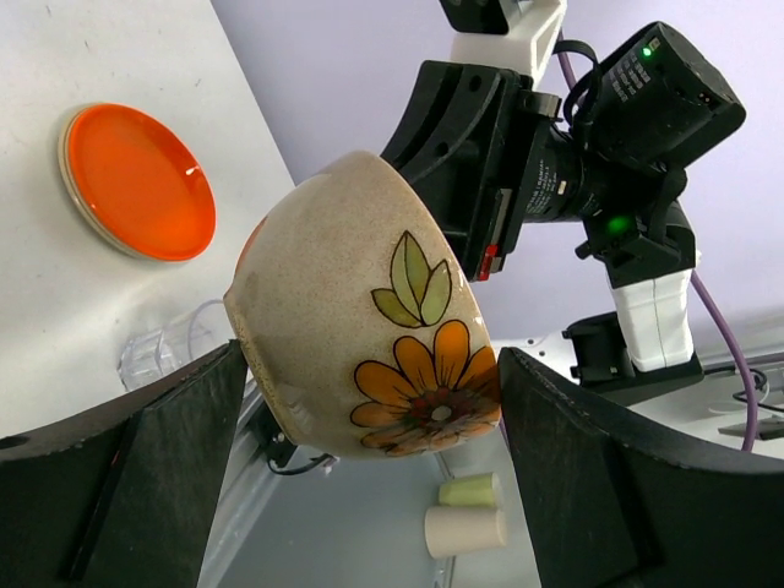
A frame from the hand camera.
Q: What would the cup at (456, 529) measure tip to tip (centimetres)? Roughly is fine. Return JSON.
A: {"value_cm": 14}
